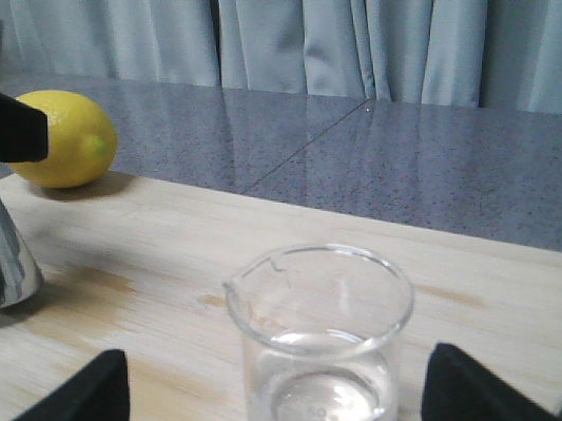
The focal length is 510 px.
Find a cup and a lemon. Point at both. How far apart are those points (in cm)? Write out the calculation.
Cup: pixel (320, 311), depth ≈ 15.3 cm
Lemon: pixel (81, 132), depth ≈ 32.1 cm
Gap across the image ≈ 16.2 cm
Depth gap = 32.1 − 15.3 = 16.8 cm
Total distance = √(gap across the image² + depth gap²) = √(16.2² + 16.8²) = 23.3 cm
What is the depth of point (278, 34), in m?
0.613
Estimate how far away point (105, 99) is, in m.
0.649
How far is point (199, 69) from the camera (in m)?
0.686
